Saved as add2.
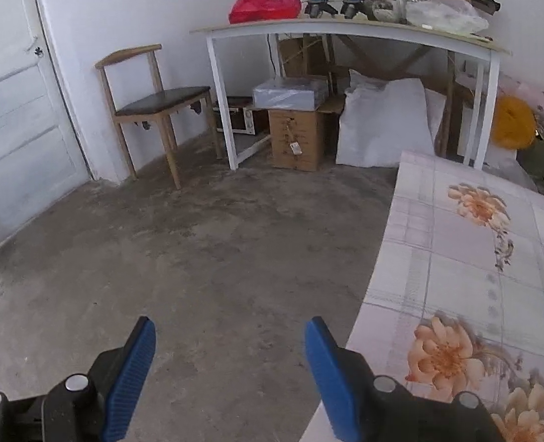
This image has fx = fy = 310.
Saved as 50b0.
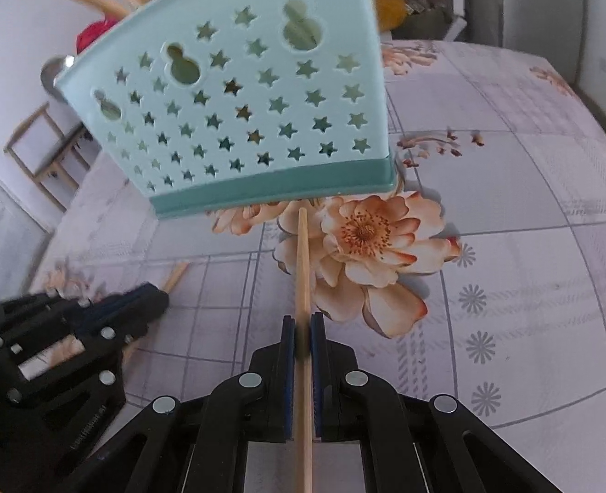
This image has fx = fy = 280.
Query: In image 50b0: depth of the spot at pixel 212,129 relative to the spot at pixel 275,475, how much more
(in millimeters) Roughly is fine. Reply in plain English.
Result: 48 mm behind.
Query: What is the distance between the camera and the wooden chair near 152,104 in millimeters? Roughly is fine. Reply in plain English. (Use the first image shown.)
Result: Roughly 1320 mm from the viewpoint.
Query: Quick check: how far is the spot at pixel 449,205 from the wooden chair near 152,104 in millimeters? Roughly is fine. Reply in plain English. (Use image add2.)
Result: That's roughly 1348 mm.
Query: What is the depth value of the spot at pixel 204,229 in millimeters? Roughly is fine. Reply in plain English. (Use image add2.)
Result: The depth is 1165 mm.
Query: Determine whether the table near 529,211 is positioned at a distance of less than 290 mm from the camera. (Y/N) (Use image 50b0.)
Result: Y
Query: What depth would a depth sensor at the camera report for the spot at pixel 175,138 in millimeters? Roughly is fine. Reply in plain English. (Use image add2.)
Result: The depth is 1797 mm.
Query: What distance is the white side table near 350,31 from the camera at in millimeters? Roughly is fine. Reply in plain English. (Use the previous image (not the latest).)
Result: That's 853 mm.
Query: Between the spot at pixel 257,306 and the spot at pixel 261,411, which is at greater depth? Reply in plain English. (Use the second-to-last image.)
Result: That's the spot at pixel 257,306.
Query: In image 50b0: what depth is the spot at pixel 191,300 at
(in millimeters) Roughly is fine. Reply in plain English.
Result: 158 mm.
